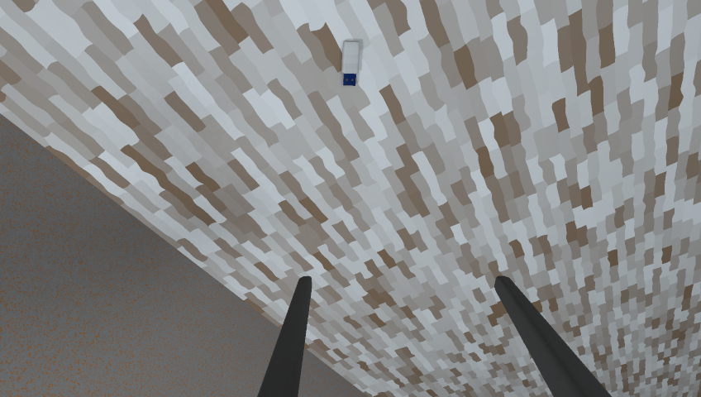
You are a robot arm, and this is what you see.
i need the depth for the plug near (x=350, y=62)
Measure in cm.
32
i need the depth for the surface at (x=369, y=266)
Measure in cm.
51
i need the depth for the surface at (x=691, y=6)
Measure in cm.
32
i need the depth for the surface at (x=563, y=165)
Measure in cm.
42
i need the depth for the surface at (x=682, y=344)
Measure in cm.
74
